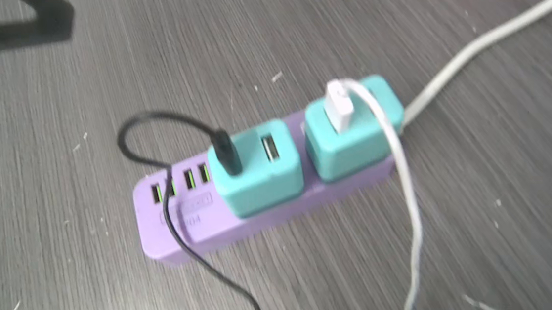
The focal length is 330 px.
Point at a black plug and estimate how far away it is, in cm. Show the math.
Location: (226, 153)
Edges: (216, 131), (236, 175)
Size in the image = sqrt((236 - 216)**2 + (175 - 131)**2) = 48 px
Actual size ~ 2.0 cm
Distance from the camera = focal length * actual size / size in the image = 330 * 2.0 / 48 = 13.8 cm
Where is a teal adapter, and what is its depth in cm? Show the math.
Location: (269, 182)
Edges: (215, 186), (298, 152)
Size in the image = sqrt((298 - 215)**2 + (186 - 152)**2) = 90 px
Actual size ~ 4.0 cm
Distance from the camera = focal length * actual size / size in the image = 330 * 4.0 / 90 = 14.7 cm
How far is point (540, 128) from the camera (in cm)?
20.4
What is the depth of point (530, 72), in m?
0.218
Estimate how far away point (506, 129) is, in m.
0.207
